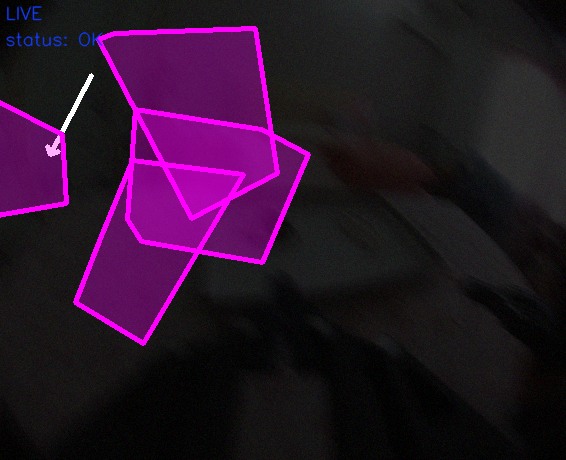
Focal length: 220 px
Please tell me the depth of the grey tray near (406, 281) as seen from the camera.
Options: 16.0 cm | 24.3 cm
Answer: 24.3 cm
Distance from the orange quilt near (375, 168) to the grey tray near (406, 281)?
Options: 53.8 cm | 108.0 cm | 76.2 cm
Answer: 108.0 cm
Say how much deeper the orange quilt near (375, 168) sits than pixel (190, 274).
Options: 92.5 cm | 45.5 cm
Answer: 92.5 cm
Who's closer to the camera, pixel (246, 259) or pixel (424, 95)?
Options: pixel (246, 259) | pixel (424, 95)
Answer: pixel (246, 259)
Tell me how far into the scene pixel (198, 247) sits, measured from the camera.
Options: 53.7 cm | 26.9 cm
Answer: 26.9 cm
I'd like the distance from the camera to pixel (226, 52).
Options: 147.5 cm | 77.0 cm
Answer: 147.5 cm
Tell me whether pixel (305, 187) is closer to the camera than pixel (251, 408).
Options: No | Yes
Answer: No
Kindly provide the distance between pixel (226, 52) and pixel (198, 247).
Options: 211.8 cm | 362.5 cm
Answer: 211.8 cm
